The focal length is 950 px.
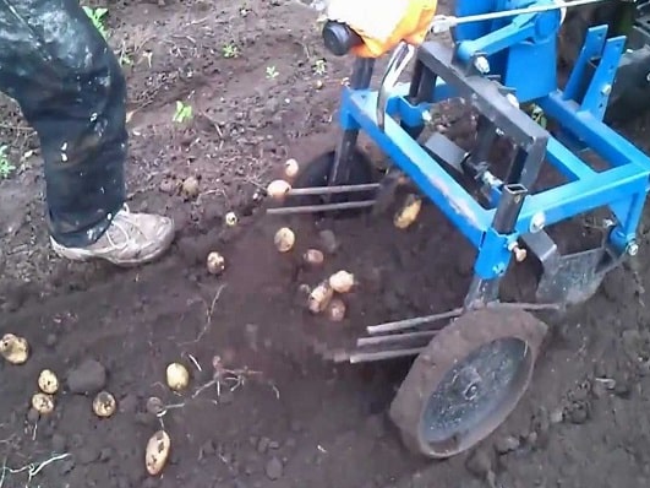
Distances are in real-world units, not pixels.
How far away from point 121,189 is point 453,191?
0.87 meters

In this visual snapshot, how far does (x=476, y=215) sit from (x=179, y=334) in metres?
0.86

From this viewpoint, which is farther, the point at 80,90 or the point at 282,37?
the point at 282,37

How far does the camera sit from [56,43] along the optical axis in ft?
6.62

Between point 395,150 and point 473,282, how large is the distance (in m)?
0.35

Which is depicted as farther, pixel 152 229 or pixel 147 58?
pixel 147 58

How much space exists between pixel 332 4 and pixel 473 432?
103 centimetres

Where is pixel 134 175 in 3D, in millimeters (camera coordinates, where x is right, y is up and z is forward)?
(-583, 208, 2913)

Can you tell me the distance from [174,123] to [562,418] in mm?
1574

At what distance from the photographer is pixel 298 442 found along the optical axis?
2.24 metres

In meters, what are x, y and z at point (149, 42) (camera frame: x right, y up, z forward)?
(-0.64, 0.74, 3.49)

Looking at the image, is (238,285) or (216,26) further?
(216,26)

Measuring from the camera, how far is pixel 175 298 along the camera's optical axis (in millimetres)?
2473

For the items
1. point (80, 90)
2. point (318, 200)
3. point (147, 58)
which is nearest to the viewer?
point (80, 90)

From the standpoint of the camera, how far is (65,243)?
7.91 feet

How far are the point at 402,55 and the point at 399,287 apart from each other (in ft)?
2.24

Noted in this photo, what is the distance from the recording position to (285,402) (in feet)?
7.50

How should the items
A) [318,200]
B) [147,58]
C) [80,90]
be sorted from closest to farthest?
[80,90] → [318,200] → [147,58]

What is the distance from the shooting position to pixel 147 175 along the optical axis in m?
2.91

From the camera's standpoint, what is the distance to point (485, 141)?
7.34 ft

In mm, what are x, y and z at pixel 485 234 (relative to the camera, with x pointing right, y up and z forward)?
(327, 19, 1943)

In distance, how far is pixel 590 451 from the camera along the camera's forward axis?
2.28m

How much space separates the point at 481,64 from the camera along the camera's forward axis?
201cm
